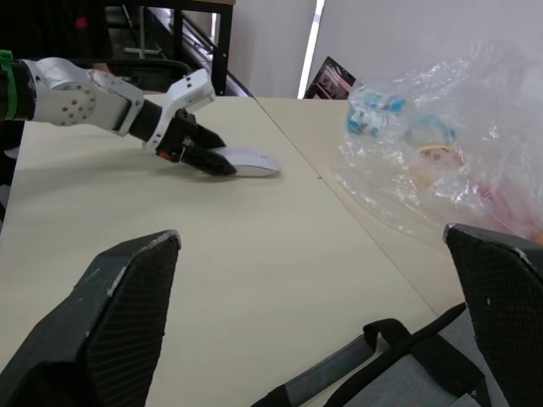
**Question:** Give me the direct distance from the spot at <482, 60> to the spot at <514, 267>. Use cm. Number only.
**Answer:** 69.9

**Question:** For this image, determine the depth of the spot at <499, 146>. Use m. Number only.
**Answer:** 0.492

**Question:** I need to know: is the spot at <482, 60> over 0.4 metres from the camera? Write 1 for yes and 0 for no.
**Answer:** 1

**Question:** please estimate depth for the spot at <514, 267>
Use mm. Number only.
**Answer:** 73

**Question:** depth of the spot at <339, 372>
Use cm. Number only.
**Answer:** 30.9

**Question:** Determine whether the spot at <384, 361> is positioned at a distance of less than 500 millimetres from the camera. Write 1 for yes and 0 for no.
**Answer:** 1

